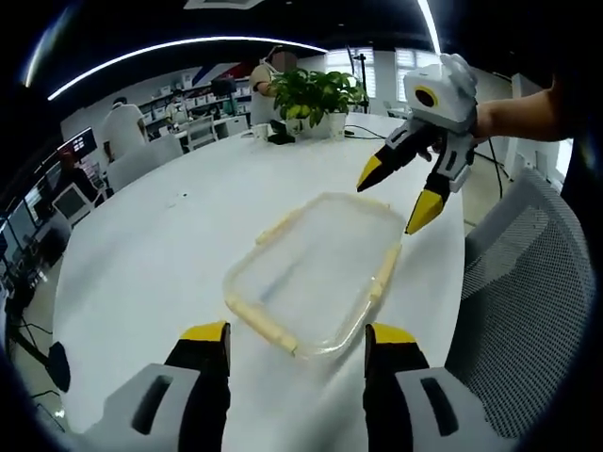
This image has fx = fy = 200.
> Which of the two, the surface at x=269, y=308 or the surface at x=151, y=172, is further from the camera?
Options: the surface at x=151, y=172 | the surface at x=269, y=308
the surface at x=151, y=172
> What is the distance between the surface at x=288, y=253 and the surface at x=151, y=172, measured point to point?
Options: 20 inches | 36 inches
36 inches
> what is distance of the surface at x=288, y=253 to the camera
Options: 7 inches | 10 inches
10 inches
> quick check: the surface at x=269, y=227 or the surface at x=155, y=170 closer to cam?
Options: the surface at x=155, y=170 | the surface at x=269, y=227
the surface at x=269, y=227
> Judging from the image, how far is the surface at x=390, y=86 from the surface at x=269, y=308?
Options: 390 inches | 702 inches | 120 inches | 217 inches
217 inches
